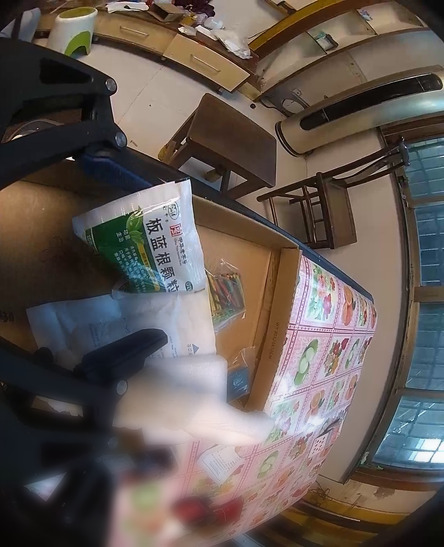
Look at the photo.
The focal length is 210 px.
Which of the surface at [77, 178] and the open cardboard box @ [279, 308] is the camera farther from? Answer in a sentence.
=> The more distant is the open cardboard box @ [279, 308].
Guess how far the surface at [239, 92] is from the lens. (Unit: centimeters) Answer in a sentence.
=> I'd estimate 136.5 cm.
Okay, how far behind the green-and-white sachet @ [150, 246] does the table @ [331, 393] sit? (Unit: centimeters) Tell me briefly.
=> Estimated 29.5 cm.
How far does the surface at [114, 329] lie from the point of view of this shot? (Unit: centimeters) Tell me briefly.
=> Looks like 12.7 cm.
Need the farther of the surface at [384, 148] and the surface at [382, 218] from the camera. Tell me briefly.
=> The surface at [382, 218].
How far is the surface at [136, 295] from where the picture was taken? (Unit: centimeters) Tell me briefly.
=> 13.8 cm or so.
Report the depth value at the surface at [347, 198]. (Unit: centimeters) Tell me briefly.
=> 116.9 cm, roughly.
